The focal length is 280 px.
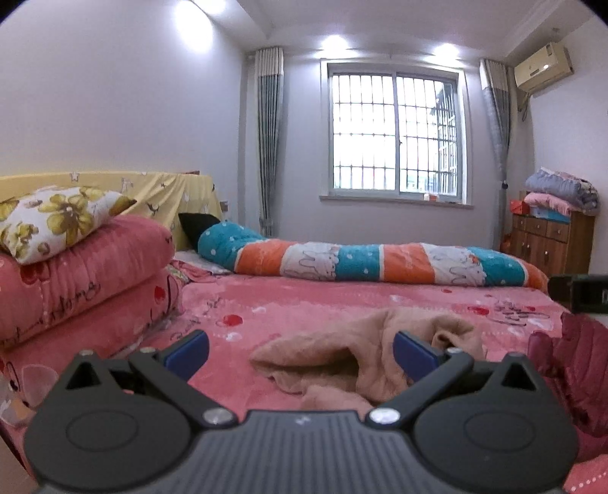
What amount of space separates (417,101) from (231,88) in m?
1.732

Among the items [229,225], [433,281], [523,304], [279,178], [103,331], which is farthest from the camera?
[279,178]

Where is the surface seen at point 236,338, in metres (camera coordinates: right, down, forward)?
(-0.174, 0.189, 0.744)

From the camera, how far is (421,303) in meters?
0.935

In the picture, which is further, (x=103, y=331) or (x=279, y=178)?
(x=279, y=178)

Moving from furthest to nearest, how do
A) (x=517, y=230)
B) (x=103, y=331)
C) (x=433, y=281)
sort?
(x=517, y=230)
(x=433, y=281)
(x=103, y=331)

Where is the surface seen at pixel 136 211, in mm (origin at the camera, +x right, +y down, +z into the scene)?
(-772, -269, 1165)

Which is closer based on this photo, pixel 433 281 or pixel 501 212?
pixel 433 281

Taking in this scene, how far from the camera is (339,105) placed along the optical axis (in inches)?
94.52

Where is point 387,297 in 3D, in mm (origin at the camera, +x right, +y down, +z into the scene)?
(317, 106, 1018)

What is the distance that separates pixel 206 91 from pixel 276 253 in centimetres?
144.3

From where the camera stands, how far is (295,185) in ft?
8.452

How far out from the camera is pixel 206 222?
5.015 ft

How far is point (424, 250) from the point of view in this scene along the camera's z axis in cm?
125.5

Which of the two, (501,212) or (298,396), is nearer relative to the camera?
(298,396)

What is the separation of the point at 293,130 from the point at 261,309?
2.092m

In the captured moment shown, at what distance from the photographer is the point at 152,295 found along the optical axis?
682 mm

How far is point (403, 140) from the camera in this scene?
2.375 meters

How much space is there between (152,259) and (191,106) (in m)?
1.515

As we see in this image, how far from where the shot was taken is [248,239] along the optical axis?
1.424 metres

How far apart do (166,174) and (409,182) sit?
2065 millimetres

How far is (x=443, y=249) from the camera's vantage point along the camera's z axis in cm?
125.4

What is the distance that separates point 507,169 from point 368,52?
5.568ft
